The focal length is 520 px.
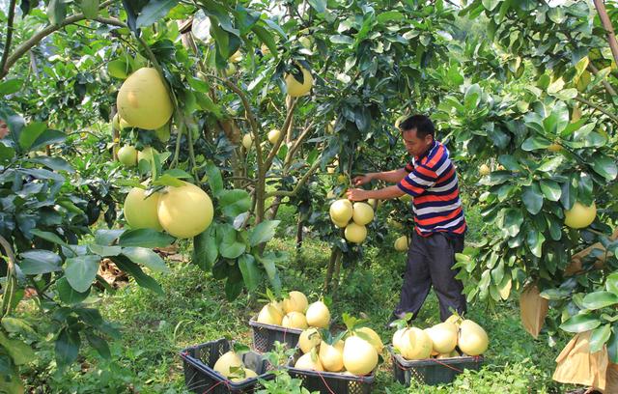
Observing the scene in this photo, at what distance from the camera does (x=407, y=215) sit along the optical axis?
4.58m

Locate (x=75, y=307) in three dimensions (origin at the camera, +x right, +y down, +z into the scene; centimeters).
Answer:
(-61, 29, 135)

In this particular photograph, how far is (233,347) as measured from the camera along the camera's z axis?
104 inches

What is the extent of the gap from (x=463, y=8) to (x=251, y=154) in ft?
8.31

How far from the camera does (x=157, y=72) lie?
1261mm

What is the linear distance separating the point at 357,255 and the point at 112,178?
189cm

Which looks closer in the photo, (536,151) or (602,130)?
(536,151)

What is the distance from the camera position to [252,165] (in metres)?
4.81

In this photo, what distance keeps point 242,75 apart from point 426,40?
2.21m

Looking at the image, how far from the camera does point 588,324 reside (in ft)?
6.26

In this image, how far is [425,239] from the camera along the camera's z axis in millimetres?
3514

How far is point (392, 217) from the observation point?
15.7ft

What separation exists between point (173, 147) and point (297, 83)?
1.14m

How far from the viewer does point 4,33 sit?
452 centimetres

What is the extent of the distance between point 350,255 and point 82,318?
2.76 meters

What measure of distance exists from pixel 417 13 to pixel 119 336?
2.14 metres

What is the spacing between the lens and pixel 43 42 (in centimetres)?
438

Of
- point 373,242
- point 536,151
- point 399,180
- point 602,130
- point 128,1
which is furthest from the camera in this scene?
point 373,242

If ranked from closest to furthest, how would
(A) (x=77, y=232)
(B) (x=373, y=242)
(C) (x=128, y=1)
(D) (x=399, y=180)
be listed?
1. (C) (x=128, y=1)
2. (A) (x=77, y=232)
3. (D) (x=399, y=180)
4. (B) (x=373, y=242)

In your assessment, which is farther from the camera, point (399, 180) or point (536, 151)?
point (399, 180)

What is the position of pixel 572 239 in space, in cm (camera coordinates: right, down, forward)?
(119, 19, 234)

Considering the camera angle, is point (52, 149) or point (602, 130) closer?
point (602, 130)

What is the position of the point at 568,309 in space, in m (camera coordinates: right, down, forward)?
(1.09, 0.47, 2.19)
